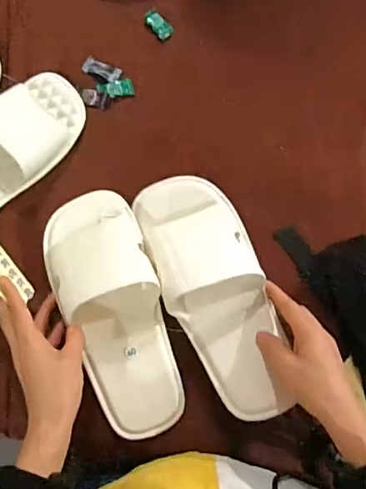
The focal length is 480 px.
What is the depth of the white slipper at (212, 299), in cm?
51.5
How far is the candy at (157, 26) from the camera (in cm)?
61.6
